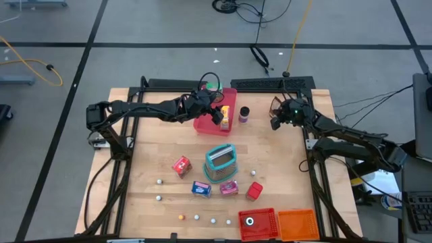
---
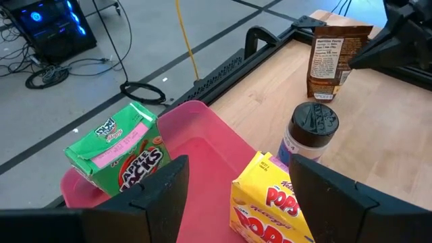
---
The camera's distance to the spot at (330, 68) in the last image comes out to 33.0 cm.
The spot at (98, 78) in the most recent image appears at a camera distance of 178.5 cm.
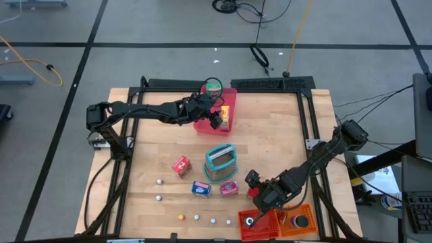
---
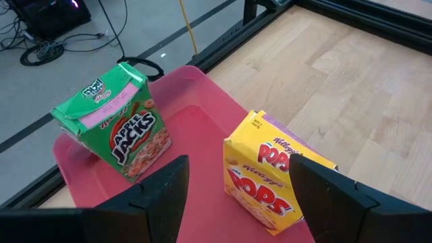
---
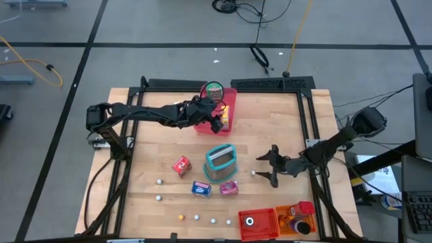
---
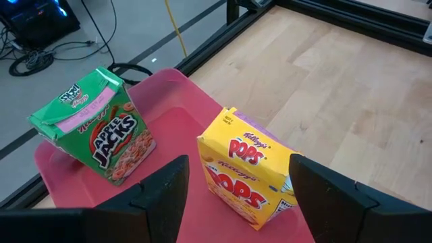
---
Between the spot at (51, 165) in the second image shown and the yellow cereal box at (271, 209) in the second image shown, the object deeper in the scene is the spot at (51, 165) in the second image shown.
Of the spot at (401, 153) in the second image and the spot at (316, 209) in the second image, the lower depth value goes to the spot at (316, 209) in the second image.
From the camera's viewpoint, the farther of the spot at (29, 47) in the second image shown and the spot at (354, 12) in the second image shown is the spot at (29, 47) in the second image shown.
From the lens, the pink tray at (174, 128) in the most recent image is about 31.1 cm away.
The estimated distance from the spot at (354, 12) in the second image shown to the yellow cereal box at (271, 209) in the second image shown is 106.9 cm.
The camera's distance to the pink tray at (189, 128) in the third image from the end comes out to 30.7 cm.
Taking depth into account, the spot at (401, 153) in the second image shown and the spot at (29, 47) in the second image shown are 266.5 cm apart.
